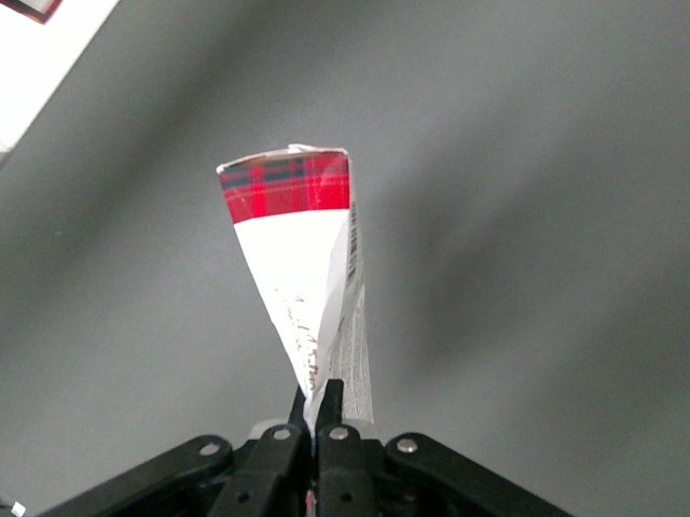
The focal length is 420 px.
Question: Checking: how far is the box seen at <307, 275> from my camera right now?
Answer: Around 0.142 metres.

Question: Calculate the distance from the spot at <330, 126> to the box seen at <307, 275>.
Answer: Around 0.321 metres.

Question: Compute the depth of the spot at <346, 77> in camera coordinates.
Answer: Around 0.420 metres.

